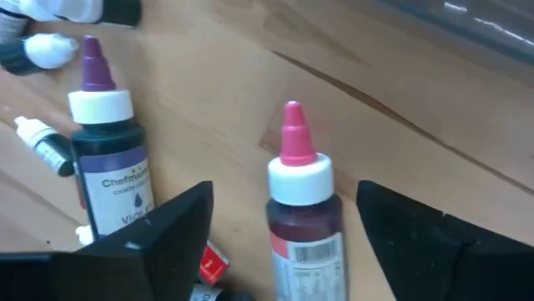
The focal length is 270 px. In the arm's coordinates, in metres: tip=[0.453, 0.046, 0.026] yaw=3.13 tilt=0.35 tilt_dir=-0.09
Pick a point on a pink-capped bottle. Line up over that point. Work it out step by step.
Pink-capped bottle: pixel (302, 208)
Spot straight below the gripper: (295, 190)
Gap right in the image ≈ 0.003 m
Gap up in the image ≈ -0.008 m
Image right, in the arm's axes = (cos(yaw), sin(yaw)) = (cos(3.13), sin(3.13)) = (-1.000, 0.012)
Image up, in the arm's axes = (-sin(yaw), cos(yaw)) = (-0.012, -1.000)
Move = gap right × image right + gap up × image up = 0.003 × (-1.000, 0.012) + (-0.008) × (-0.012, -1.000) = (-0.003, 0.008) m
New position = tip + move = (0.453, 0.046) + (-0.003, 0.008) = (0.450, 0.054) m
Distance to move = √((-0.003)² + 0.008²) = 0.009 m
Lined up to begin with (within 0.02 m)? 0.009 < 0.02, so yes
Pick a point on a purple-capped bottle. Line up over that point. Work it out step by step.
Purple-capped bottle: pixel (109, 159)
Spot straight below the gripper: (295, 190)
Gap right in the image ≈ -0.093 m
Gap up in the image ≈ 0.005 m
Image right, in the arm's axes = (cos(yaw), sin(yaw)) = (cos(3.13), sin(3.13)) = (-1.000, 0.012)
Image up, in the arm's axes = (-sin(yaw), cos(yaw)) = (-0.012, -1.000)
Move = gap right × image right + gap up × image up = -0.093 × (-1.000, 0.012) + 0.005 × (-0.012, -1.000) = (0.093, -0.006) m
New position = tip + move = (0.453, 0.046) + (0.093, -0.006) = (0.546, 0.040) m
Distance to move = √(0.093² + (-0.006)²) = 0.093 m
Lined up to begin with (within 0.02 m)? 0.093 ≥ 0.02, so no
